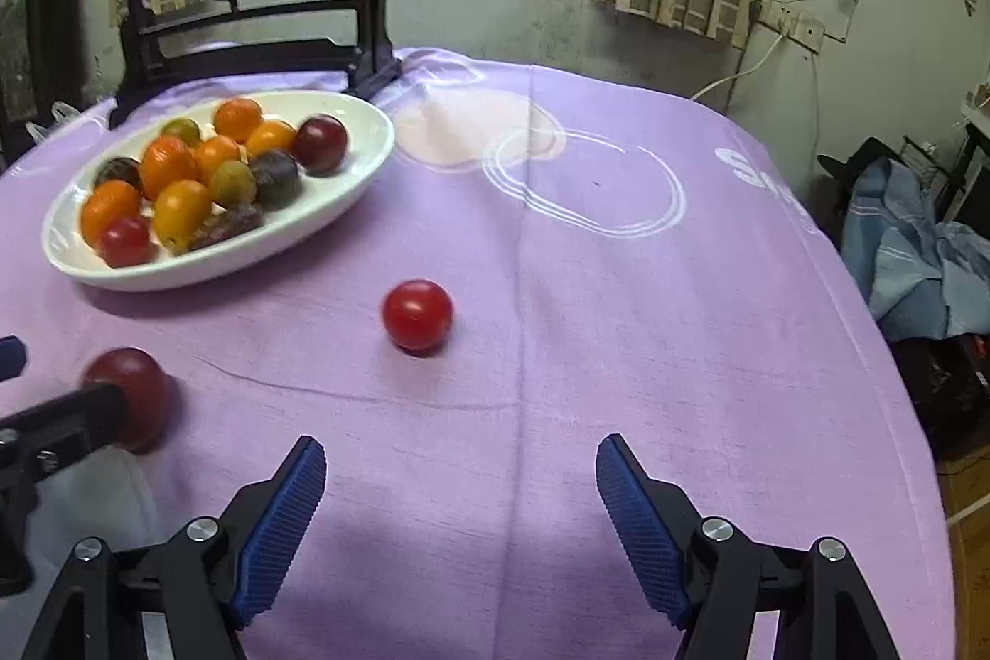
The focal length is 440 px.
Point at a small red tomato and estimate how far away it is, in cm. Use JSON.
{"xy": [418, 309], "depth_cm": 17.5}
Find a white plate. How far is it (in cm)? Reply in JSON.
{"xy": [303, 216], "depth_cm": 18.8}
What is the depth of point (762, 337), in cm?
20.0
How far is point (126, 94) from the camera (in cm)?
38.2
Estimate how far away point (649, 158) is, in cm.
31.8
